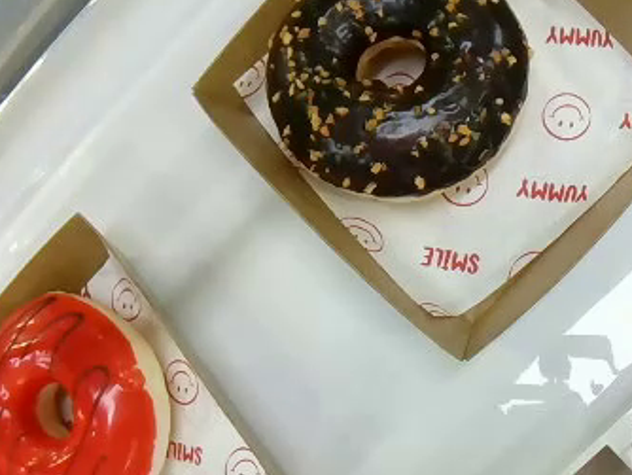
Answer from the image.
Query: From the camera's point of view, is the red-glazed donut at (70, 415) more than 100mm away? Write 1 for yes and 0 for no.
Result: 1
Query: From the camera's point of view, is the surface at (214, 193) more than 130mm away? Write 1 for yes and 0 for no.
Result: 1
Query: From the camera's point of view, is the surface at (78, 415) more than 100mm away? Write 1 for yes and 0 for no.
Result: 1
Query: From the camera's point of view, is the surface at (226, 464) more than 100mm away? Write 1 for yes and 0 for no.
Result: 1
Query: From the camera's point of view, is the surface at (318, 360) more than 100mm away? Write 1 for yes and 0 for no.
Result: 1
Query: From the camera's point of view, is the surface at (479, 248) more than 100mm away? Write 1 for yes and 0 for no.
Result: 1
